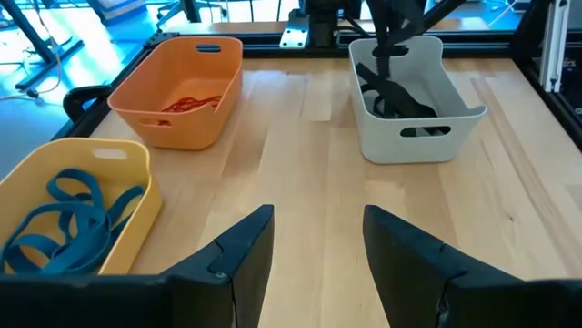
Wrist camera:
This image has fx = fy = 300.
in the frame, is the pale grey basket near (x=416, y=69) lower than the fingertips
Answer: No.
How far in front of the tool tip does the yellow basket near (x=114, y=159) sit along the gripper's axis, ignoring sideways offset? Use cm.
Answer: Around 23.6 centimeters forward.
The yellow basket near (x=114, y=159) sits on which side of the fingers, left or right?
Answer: Left for the yellow basket near (x=114, y=159).
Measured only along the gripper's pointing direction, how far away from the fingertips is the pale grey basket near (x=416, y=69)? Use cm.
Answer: I'd say 40.3 centimeters.
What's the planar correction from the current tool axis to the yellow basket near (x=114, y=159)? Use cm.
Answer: Shift 22.7 centimeters to the left and 5.7 centimeters down.
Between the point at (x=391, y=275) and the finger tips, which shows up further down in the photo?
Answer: The point at (x=391, y=275) is further down in the photo.
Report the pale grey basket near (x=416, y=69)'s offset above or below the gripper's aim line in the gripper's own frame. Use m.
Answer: Move the gripper 0.041 meters up.
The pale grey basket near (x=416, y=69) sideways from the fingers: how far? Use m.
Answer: Should be 0.188 meters to the right.
